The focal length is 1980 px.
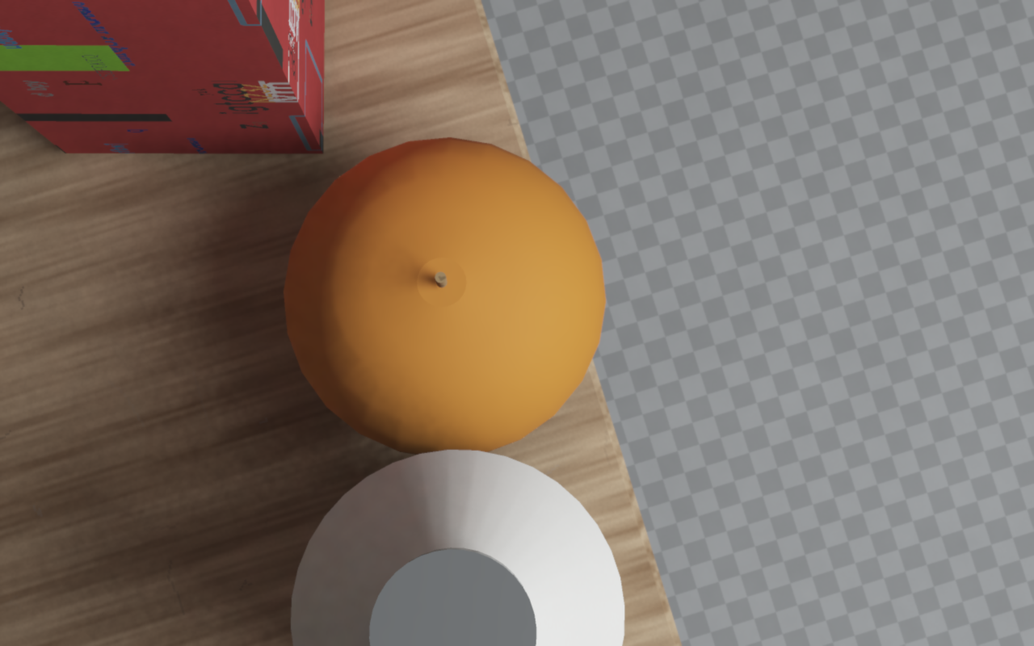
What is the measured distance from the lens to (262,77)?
0.433m

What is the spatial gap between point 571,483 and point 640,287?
2.692ft

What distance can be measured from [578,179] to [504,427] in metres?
0.883

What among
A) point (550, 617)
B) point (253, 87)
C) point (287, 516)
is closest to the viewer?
point (550, 617)

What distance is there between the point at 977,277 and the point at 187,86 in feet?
3.211

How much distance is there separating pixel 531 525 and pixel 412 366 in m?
0.077

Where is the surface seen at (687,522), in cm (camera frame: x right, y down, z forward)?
(11.4, 13.3, 132.5)

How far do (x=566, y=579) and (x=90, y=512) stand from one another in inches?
7.09

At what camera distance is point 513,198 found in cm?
46.5

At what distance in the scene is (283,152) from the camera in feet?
1.730

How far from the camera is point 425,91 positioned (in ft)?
1.748

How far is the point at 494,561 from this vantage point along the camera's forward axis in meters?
0.356

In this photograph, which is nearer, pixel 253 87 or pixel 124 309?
pixel 253 87

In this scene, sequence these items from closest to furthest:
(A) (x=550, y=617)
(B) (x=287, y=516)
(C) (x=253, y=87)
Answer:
1. (A) (x=550, y=617)
2. (C) (x=253, y=87)
3. (B) (x=287, y=516)

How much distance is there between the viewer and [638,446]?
1.329 m

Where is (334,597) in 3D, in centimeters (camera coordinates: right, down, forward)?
(-3.6, 5.4, 39.0)

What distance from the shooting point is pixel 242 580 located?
52.1cm

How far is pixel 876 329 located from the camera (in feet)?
4.392

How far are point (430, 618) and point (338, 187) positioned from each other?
0.151 meters

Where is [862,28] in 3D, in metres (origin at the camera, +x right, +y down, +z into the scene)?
(0.236, -0.201, 1.357)

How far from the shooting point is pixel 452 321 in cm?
45.5

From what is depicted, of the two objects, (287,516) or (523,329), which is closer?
(523,329)

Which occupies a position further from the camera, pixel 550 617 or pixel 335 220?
pixel 335 220
